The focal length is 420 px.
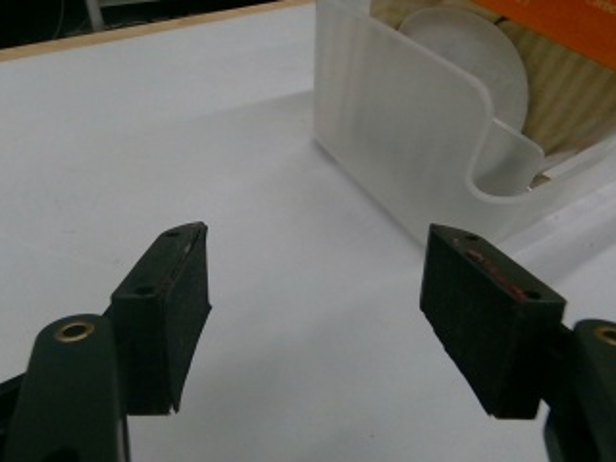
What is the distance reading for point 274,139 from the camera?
0.899ft

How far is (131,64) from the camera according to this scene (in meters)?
0.320

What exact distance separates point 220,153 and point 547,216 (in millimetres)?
197

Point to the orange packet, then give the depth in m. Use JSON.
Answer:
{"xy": [609, 39], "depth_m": 0.166}

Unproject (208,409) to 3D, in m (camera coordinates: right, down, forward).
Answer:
(-0.038, 0.068, 0.157)

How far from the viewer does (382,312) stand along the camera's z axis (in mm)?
195

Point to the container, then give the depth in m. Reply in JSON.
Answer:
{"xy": [407, 116], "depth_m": 0.189}

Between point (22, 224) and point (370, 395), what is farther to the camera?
point (22, 224)

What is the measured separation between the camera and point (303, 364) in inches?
6.84

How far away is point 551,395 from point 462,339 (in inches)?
0.76

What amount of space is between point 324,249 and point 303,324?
45 millimetres

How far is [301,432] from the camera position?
0.156 metres

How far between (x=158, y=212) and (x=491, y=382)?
0.606ft

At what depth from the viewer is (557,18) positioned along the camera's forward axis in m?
0.173

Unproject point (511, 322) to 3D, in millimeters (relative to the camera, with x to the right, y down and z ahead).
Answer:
(35, 16, 76)

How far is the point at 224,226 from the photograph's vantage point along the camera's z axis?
0.720 ft

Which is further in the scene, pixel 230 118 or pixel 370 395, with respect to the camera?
pixel 230 118

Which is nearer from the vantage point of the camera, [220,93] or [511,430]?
[511,430]

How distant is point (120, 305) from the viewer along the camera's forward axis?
0.226ft
